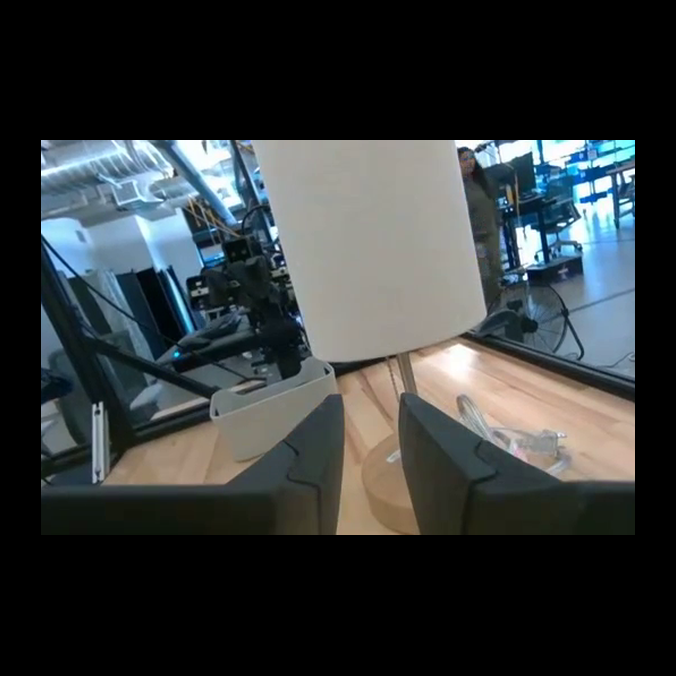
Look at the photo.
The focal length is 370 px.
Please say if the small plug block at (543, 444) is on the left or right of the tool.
right
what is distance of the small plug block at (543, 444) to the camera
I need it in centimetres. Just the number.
36.2
